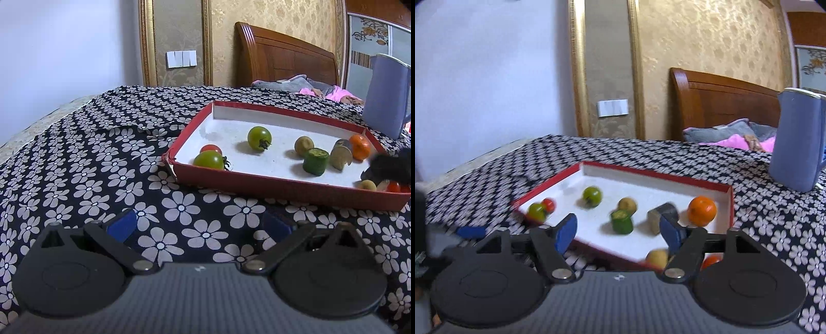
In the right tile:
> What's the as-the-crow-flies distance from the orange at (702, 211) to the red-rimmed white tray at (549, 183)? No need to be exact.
My estimate is 28 centimeters.
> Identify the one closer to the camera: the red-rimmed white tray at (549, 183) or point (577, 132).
The nearer one is the red-rimmed white tray at (549, 183).
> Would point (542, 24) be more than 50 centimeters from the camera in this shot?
yes
